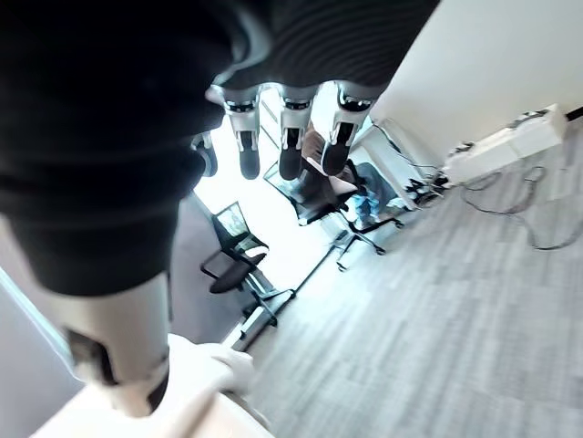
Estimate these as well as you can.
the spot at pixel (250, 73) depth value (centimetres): 8.6
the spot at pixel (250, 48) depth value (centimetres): 7.4
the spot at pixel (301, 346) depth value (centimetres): 171.4
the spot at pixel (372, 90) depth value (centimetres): 10.0
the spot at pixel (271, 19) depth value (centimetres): 7.1
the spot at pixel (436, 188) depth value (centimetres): 210.5
